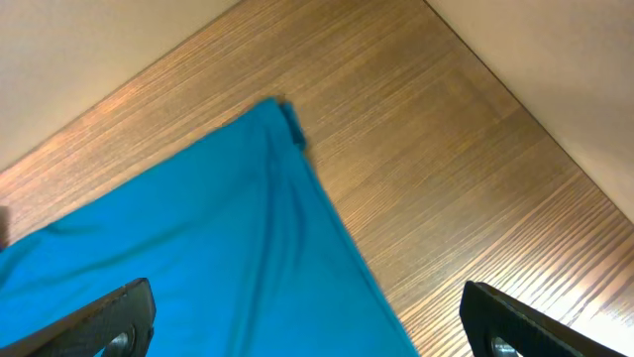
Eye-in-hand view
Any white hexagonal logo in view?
Nope
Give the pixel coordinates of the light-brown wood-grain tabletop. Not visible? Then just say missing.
[446, 149]
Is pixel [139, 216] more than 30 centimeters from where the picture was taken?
Yep
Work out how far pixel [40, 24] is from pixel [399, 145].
44.3 centimeters
